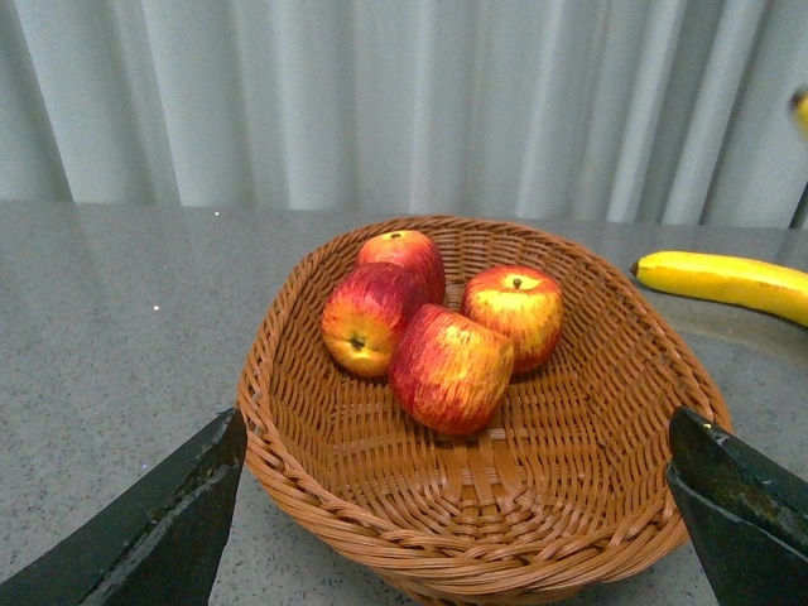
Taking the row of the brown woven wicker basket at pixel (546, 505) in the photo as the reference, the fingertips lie above it.
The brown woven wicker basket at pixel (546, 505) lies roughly 17.7 cm from the fingertips.
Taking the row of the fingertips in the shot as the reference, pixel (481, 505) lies below it.
